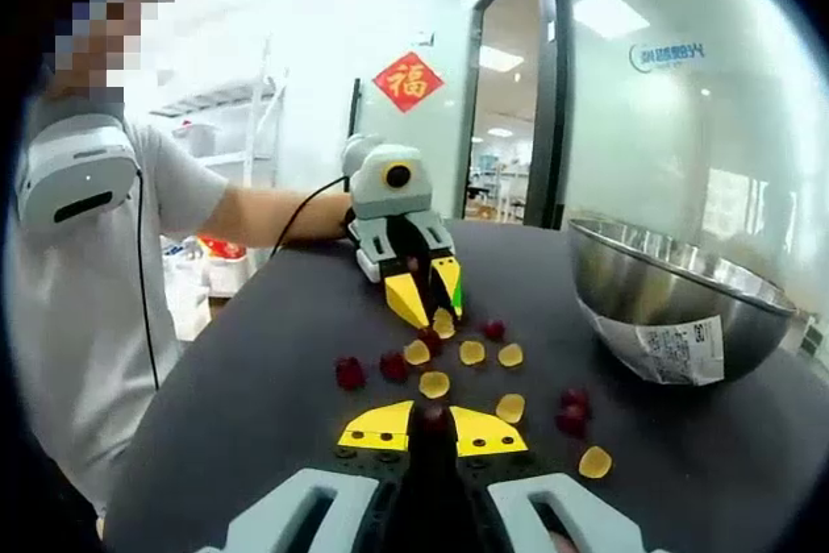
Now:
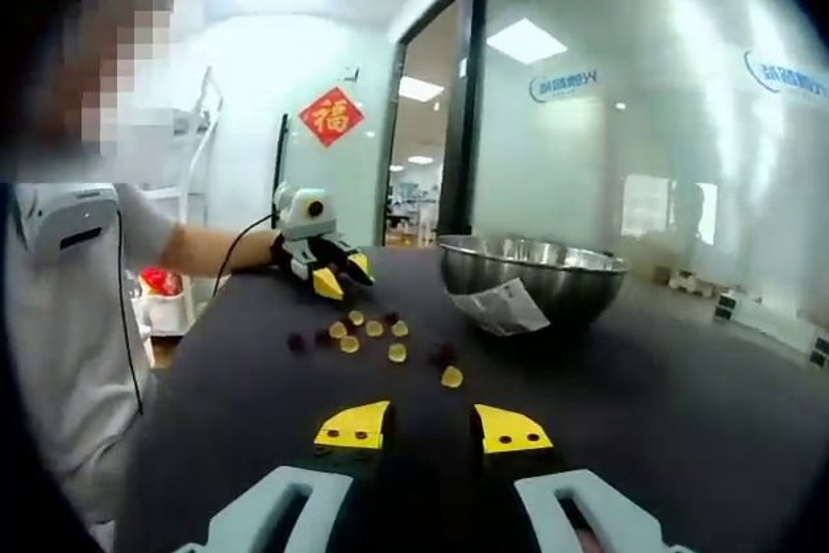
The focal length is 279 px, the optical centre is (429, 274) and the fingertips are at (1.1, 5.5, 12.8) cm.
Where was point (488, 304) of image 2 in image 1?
[659, 343]
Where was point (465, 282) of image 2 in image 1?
[613, 294]
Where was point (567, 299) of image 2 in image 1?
[735, 341]
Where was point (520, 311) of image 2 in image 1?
[700, 360]
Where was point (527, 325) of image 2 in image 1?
[696, 378]
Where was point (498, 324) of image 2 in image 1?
[656, 369]
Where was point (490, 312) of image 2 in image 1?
[656, 354]
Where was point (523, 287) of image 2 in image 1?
[718, 330]
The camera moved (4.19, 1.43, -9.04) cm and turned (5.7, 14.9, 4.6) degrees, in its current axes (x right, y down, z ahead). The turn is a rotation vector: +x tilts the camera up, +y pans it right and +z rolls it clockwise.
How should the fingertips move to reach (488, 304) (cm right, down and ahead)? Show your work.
In image 1: (659, 343)
Lens distortion: too large to triangulate
Estimated depth ≈ 21.2 cm
Right of the camera = (x − centre x) × depth / focal length = (488 − 429) × 21.2 / 279 = 4.5 cm
Down from the camera = (y − centre y) × depth / focal length = (304 − 274) × 21.2 / 279 = 2.3 cm
From the fingertips = (right, down, depth) − fingertips = (4.5, 2.3, 21.2) − (1.1, 5.5, 12.8) = (3.4, -3.2, 8.4) cm
If I closed now, would that point be between the fingertips? no
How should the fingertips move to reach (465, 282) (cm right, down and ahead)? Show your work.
In image 1: (613, 294)
Lens distortion: too large to triangulate
Estimated depth ≈ 23.1 cm
Right of the camera = (x − centre x) × depth / focal length = (465 − 429) × 23.1 / 279 = 3.0 cm
Down from the camera = (y − centre y) × depth / focal length = (282 − 274) × 23.1 / 279 = 0.7 cm
From the fingertips = (right, down, depth) − fingertips = (3.0, 0.7, 23.1) − (1.1, 5.5, 12.8) = (1.9, -4.8, 10.3) cm
If I closed now, would that point be between the fingertips? no
